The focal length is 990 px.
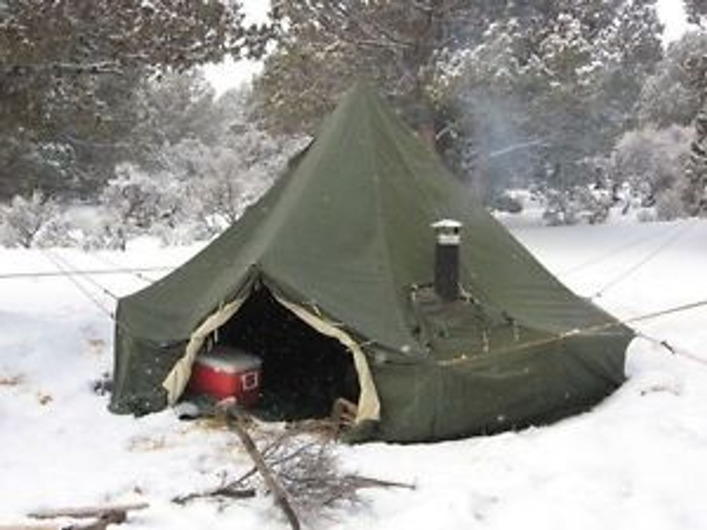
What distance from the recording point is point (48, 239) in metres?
21.1

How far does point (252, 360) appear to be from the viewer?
325 inches

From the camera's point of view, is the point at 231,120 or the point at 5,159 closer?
the point at 5,159

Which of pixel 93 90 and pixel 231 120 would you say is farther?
pixel 231 120

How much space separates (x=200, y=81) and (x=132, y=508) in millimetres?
38164

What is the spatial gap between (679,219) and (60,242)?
1404 centimetres

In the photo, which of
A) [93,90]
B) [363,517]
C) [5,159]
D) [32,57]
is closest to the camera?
[363,517]

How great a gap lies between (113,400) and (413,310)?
265 cm

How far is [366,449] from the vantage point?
6.95 m

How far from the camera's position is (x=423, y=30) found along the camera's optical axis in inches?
710

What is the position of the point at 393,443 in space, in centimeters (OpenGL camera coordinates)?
(28, -127, -707)

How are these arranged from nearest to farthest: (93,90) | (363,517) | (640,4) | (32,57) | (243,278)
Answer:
(363,517)
(243,278)
(32,57)
(93,90)
(640,4)

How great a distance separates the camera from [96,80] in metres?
15.9

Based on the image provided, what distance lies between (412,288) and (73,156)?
20475mm

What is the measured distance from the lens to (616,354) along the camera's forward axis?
8.43m

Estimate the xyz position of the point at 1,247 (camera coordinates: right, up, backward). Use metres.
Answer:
(-6.88, 0.35, -19.31)

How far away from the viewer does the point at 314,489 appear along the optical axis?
231 inches

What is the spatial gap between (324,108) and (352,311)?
1120 centimetres

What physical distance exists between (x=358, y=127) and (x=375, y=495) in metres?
3.76

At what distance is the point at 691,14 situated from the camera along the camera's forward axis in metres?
18.0

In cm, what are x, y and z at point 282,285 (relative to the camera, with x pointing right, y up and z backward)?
(-54, -15, -748)

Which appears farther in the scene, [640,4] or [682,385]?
[640,4]

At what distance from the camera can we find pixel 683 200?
56.9 ft
